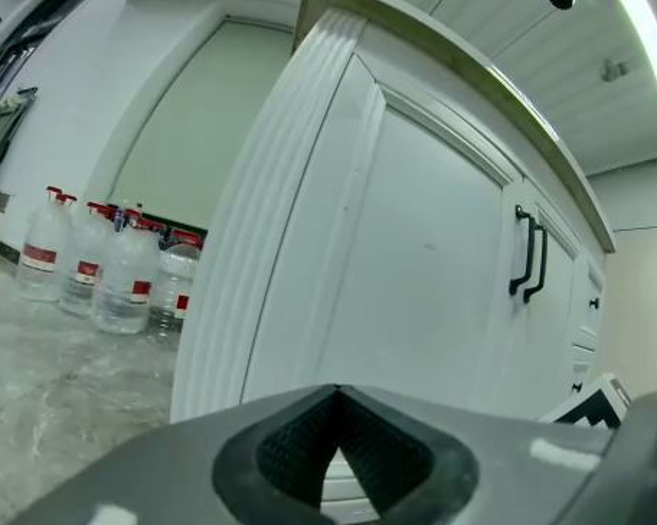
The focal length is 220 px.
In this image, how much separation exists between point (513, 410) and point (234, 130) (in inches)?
72.27

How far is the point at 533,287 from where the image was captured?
0.220 meters

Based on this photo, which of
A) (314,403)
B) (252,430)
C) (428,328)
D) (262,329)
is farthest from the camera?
(428,328)

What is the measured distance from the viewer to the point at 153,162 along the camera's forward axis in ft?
3.883

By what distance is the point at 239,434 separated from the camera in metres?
0.056

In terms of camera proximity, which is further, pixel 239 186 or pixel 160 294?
pixel 160 294

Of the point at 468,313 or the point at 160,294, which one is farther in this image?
the point at 160,294

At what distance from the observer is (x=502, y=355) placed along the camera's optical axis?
0.215 metres

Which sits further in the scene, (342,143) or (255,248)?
(342,143)

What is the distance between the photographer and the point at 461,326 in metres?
0.199

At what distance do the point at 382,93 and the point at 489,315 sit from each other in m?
0.269

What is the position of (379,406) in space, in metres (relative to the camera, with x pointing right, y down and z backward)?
(0.021, 0.060, -0.079)

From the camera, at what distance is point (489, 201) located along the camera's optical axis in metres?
0.227

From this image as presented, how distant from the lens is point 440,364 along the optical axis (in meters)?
0.188

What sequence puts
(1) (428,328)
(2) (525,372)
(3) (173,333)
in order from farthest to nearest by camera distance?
(3) (173,333), (2) (525,372), (1) (428,328)

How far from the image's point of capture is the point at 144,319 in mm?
797

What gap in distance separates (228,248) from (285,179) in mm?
65

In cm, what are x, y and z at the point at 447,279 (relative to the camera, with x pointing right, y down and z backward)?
(11.7, 1.5, -19.7)

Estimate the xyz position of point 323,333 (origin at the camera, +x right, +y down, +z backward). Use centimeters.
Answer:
(-0.4, 5.3, -15.7)

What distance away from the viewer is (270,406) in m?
0.079

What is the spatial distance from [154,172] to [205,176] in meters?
0.372

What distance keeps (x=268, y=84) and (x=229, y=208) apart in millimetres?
1875

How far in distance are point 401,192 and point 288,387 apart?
18.9 cm
